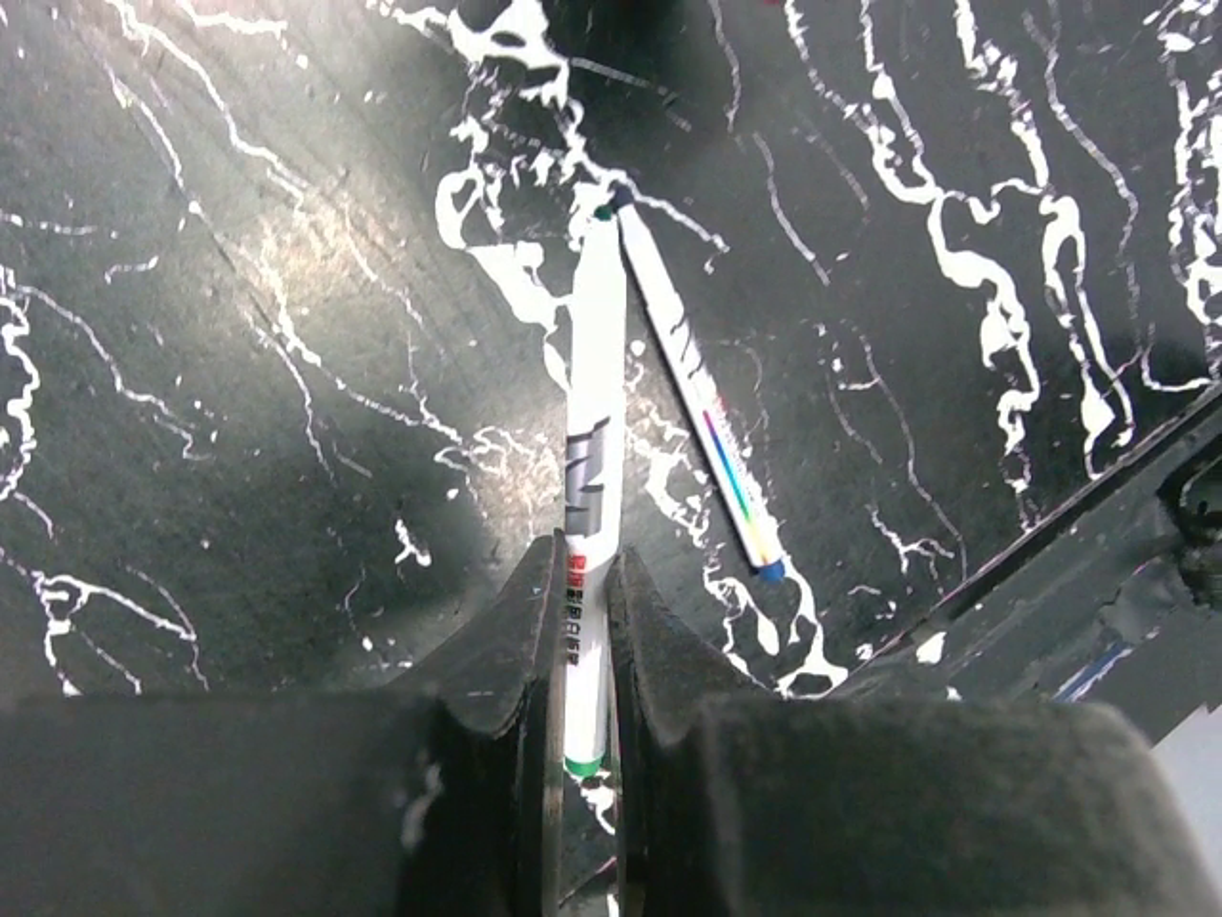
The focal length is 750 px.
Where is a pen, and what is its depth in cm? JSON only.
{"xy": [663, 306], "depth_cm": 22.7}
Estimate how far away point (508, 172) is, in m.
0.215
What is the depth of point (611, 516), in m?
0.136
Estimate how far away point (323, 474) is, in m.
0.210
